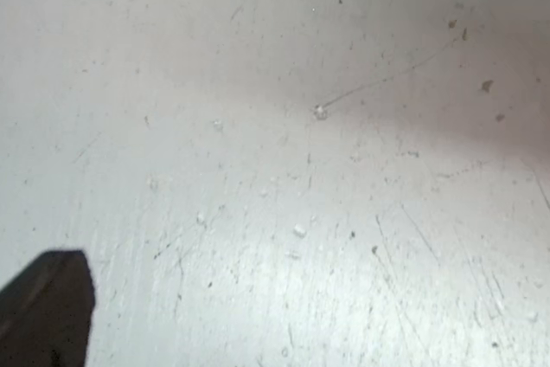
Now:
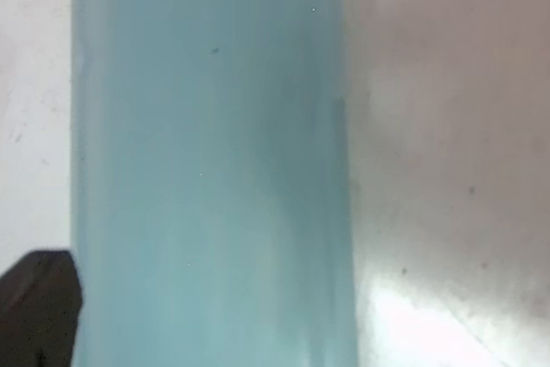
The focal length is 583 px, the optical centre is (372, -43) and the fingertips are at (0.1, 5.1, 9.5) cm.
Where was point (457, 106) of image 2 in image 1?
[16, 128]
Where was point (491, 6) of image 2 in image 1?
[31, 60]
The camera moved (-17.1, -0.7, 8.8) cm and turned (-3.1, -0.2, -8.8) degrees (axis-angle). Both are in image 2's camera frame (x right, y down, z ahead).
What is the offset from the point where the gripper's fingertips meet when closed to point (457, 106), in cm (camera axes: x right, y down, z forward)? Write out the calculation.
In image 1: (16, 128)
Lens distortion: small
Corrected for the turn = (16, 128) rotated by (3.1, 0.2, 8.8) degrees = (4, 39)
Shift in x = 4 - 457 = -453 px
Pixels from centre = 4 - 372 = -368 px
Depth = (focal length * move right - pixels from centre * move ahead) / shift = (583 * (-17.1) - (-368) * 8.8) / (-453) = (-9969.3 - (-3238.4)) / (-453) = -6730.9 / (-453) = 14.9 cm
Right of the camera: about 2.2 cm
Down from the camera: about 3.5 cm
From the fingertips = (right, down, depth) - fingertips = (2.2, 3.5, 14.9) - (0.1, 5.1, 9.5) = (2.1, -1.6, 5.4) cm
Between the fingers? no
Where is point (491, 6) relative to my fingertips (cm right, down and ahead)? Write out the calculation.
In image 1: (31, 60)
Lens distortion: small
Corrected for the turn = (31, 60) rotated by (3.1, 0.2, 8.8) degrees = (26, -25)
Shift in x = 26 - 491 = -465 px
Pixels from centre = 26 - 372 = -346 px
Depth = (focal length * move right - pixels from centre * move ahead) / shift = (583 * (-17.1) - (-346) * 8.8) / (-465) = (-9969.3 - (-3044.8)) / (-465) = -6924.5 / (-465) = 14.9 cm
Right of the camera = (x - centre x) * depth / focal length = (491 - 372) * 14.9 / 583 = 3.0 cm
Down from the camera = (y - centre y) * depth / focal length = (6 - (-43)) * 14.9 / 583 = 1.3 cm
From the fingertips = (right, down, depth) - fingertips = (3.0, 1.3, 14.9) - (0.1, 5.1, 9.5) = (2.9, -3.8, 5.4) cm
Between the fingers? no
